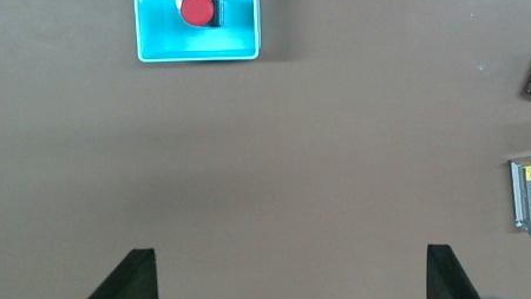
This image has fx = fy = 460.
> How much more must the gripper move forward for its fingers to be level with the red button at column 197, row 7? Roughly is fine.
15 inches
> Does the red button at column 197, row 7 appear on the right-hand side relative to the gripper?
no
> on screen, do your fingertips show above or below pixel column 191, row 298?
above
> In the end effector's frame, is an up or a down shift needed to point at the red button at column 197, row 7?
up
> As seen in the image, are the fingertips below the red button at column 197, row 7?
yes
